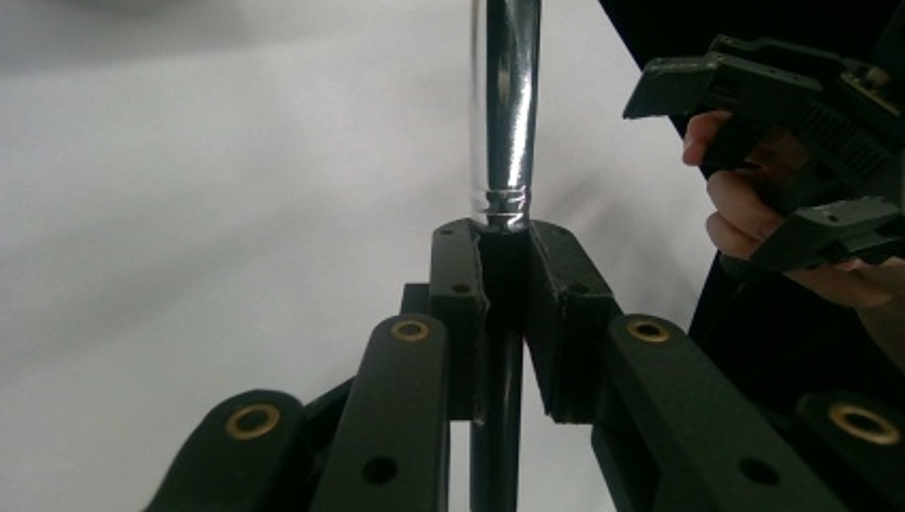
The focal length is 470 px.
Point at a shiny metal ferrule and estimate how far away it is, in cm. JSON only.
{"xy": [513, 88], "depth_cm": 8.0}
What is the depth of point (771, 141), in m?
0.233
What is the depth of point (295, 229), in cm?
16.5
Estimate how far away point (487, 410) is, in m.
0.095
